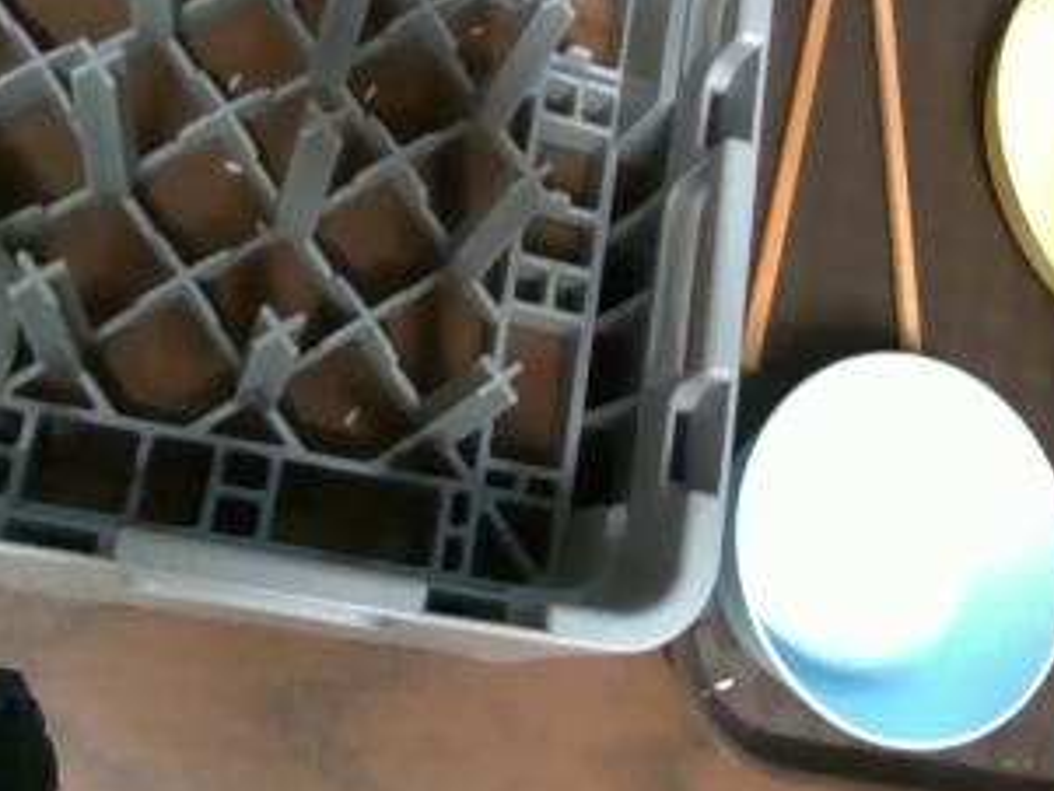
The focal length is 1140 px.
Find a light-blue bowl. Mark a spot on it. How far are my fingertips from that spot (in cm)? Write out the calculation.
Where the fingertips would meet: pixel (543, 740), depth: about 9.5 cm
Light-blue bowl: pixel (901, 544), depth: about 39.0 cm
Forward = object depth - fingertip depth = 39.0 - 9.5 = 29.5 cm
Right of the fingertips: about 12.0 cm
Down from the fingertips: about 3.7 cm
Straight-line distance = sqrt(forward^2 + right^2 + down^2) = sqrt(29.5^2 + 12.0^2 + 3.7^2) = 32.1 cm
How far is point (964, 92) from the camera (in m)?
0.453
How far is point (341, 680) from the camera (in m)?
0.334
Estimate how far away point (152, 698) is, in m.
0.318
